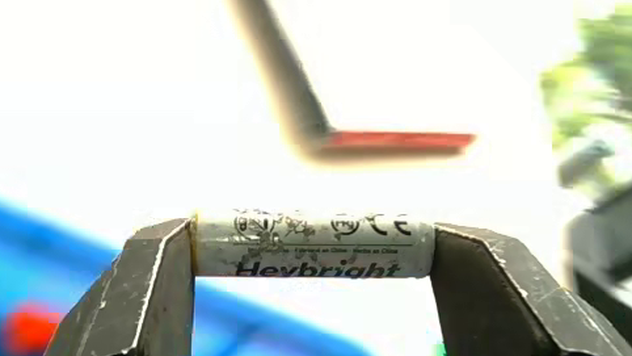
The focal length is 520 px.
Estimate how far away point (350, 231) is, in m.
0.104
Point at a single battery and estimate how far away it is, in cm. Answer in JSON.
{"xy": [315, 246], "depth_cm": 10.5}
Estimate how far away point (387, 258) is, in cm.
10.6
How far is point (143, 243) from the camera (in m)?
0.084
